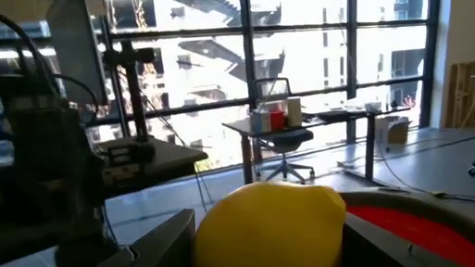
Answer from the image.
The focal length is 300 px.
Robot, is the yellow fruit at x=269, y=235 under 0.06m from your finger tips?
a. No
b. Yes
b

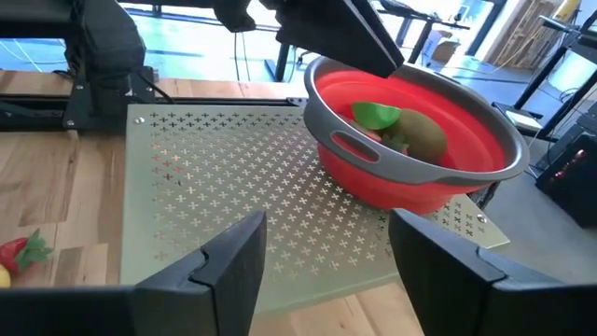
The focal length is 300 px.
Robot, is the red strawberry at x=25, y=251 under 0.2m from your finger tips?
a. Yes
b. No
b

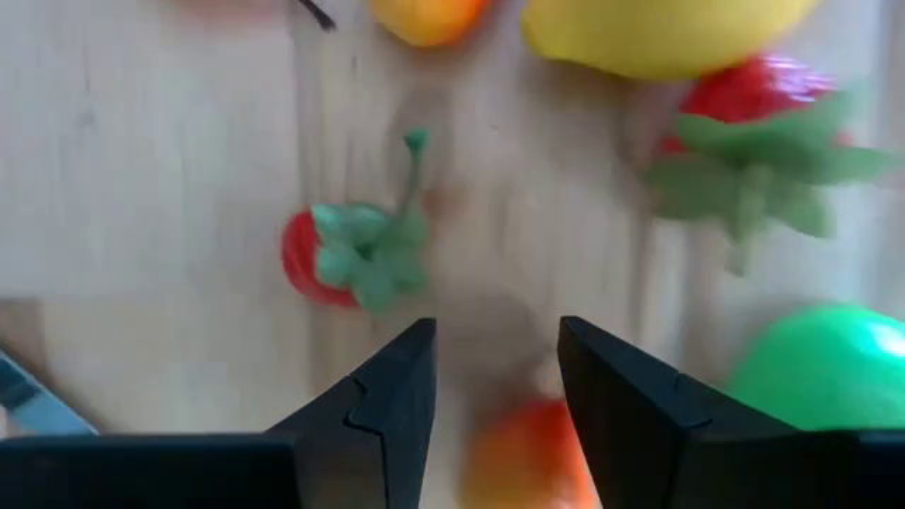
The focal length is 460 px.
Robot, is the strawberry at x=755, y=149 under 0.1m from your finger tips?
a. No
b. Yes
b

